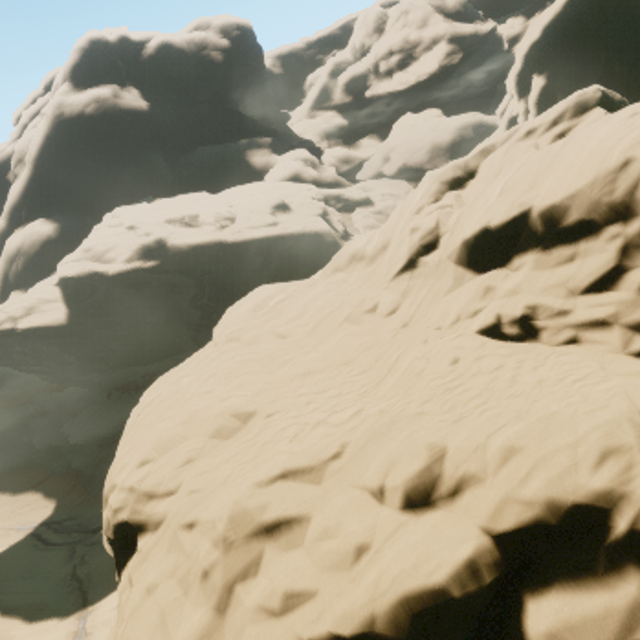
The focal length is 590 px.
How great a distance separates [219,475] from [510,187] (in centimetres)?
1157

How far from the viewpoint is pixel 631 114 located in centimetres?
1636

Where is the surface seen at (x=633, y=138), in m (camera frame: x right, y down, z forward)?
(7.21, -4.31, 14.94)

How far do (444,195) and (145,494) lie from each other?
1391 centimetres

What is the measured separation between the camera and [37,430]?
5615cm

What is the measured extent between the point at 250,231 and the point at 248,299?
2689cm

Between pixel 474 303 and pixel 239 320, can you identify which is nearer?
pixel 474 303

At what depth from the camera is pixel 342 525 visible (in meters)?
11.9

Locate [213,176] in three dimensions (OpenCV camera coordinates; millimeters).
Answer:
(-14800, -19528, 77775)

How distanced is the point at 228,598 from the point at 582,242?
11.6 metres

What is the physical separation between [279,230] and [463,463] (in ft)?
128

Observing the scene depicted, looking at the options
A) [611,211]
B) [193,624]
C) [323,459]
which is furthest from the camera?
[611,211]

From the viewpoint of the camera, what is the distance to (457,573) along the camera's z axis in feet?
34.4

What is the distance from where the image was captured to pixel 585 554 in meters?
10.2

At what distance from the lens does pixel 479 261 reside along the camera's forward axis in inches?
700

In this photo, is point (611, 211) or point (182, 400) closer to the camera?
point (611, 211)

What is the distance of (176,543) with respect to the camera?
1320 cm

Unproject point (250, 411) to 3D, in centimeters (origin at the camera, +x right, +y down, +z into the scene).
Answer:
(-204, 253, 1634)

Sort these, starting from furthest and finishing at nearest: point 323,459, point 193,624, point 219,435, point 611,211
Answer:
point 219,435 → point 611,211 → point 323,459 → point 193,624

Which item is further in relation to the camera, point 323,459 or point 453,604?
point 323,459

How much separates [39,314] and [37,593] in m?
19.9

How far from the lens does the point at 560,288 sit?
1524 centimetres

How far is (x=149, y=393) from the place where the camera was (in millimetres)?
21104
